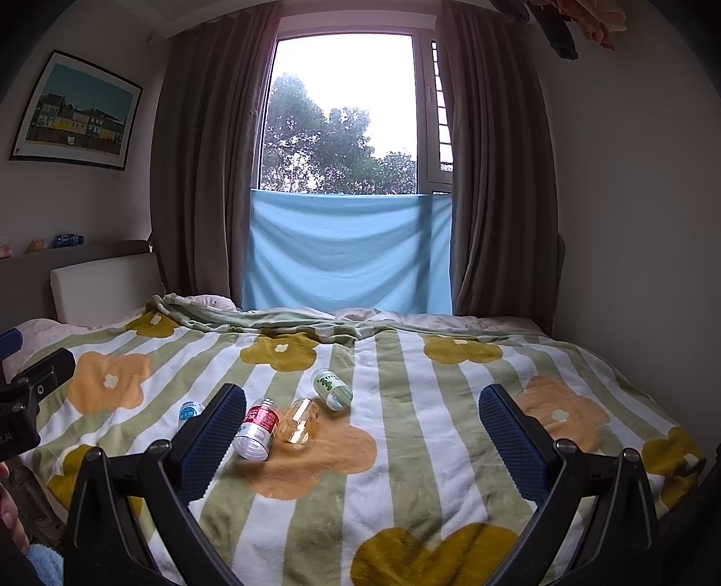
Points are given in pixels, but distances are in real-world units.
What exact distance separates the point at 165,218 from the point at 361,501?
1.477 m

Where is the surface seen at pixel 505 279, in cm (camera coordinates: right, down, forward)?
(69.2, -13.6, 119.9)

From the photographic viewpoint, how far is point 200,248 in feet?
3.680

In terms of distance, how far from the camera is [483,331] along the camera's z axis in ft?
3.358

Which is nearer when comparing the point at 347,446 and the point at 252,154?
the point at 347,446

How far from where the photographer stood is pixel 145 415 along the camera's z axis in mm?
440

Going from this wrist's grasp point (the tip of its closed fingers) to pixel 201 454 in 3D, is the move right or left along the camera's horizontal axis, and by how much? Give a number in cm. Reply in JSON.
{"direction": "left", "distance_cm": 5.4}

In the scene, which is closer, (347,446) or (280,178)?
(347,446)

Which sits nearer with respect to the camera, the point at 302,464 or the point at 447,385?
the point at 302,464

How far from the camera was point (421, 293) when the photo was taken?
1417 mm

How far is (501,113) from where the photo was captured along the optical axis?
0.970 meters

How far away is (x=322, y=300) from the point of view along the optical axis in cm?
140.5

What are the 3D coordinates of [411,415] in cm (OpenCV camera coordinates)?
(10.6, 23.0, 55.6)

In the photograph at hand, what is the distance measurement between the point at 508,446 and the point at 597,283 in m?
1.200

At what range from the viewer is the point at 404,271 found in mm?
1388

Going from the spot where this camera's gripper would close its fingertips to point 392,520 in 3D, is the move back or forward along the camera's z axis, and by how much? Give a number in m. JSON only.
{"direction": "forward", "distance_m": 0.163}

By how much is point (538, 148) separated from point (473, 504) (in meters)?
1.472

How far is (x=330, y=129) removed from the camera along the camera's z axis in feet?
4.081

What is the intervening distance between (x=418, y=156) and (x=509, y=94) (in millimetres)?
637

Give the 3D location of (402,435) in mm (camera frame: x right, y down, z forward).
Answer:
(78, 244, 489)

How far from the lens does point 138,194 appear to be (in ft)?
3.368

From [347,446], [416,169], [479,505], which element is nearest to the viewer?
[479,505]

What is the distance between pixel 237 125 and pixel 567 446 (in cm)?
148.2

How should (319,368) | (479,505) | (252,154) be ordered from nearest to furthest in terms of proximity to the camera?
1. (479,505)
2. (319,368)
3. (252,154)

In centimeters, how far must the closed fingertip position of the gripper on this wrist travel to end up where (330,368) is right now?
64.0

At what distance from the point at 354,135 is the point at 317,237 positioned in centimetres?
59.6

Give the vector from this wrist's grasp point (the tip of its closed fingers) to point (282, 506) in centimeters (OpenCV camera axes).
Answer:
(-11.6, 25.2, 18.6)
